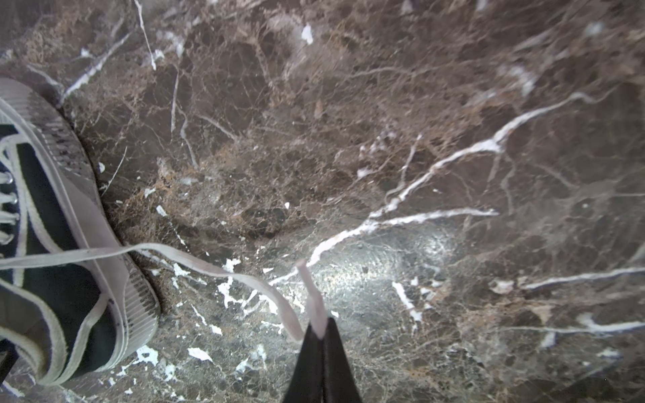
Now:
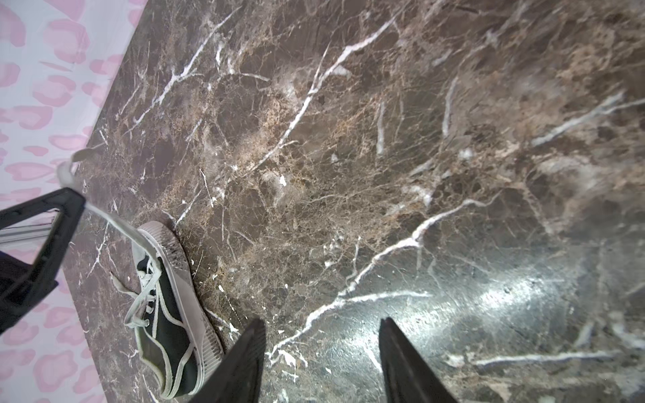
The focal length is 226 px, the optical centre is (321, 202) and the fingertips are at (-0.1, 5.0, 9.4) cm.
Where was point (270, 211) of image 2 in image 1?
[275, 86]
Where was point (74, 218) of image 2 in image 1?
out of view
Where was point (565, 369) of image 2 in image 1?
[612, 285]
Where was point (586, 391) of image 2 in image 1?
[623, 304]
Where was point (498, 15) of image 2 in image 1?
out of view
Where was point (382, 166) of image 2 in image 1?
[478, 32]
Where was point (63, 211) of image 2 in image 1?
out of view
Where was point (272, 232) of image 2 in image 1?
[273, 121]
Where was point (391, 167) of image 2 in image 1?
[492, 35]
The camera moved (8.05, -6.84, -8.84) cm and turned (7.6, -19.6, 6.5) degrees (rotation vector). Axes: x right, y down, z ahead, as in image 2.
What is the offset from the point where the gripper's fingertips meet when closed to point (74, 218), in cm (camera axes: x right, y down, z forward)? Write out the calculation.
Same point in image 1: out of view, so can't triangulate
Depth by eye ≈ 17.6 cm
Right of the camera = (x - centre x) · depth / focal length = (74 - 321) · 17.6 / 226 = -19.2 cm
Down from the camera = (y - centre y) · depth / focal length = (218 - 202) · 17.6 / 226 = 1.2 cm
Offset = (right, down, depth) - fingertips = (-19.2, 1.2, 17.6) - (-0.1, 5.0, 9.4) = (-19.1, -3.8, 8.2) cm
Between the fingers? no
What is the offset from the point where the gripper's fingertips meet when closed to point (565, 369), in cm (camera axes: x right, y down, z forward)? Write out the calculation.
Same point in image 1: (612, 285)
Lens distortion: small
With the camera's turn undone = (612, 285) rotated by (-7.6, 19.6, -6.5) degrees = (1099, 350)
Disparity in x = 1099 - 565 = 534 px
Pixels from centre = 1099 - 321 = 778 px
Depth = (focal length · move right - pixels from centre · move ahead) / disparity = (226 · 8.05 - 778 · (-8.84)) / 534 = (1819.3 - (-6877.52)) / 534 = 8696.82 / 534 = 16.3 cm
Right of the camera ≈ 17.7 cm
Down from the camera ≈ 11.3 cm
Offset = (right, down, depth) - fingertips = (17.7, 11.3, 16.3) - (-0.1, 5.0, 9.4) = (17.8, 6.3, 6.9) cm
Between the fingers? no
